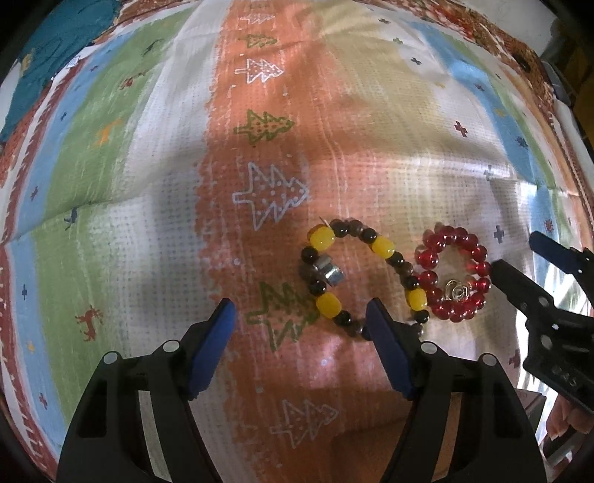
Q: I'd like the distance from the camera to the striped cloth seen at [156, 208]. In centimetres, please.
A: Depth: 11.3 cm.
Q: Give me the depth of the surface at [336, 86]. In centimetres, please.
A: I'd estimate 15.8 cm.
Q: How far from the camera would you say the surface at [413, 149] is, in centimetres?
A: About 14.1 cm.
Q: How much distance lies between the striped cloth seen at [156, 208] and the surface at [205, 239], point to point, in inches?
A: Straight line: 1.5 in.
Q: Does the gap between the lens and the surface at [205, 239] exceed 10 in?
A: No.
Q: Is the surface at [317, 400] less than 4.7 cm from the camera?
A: No.
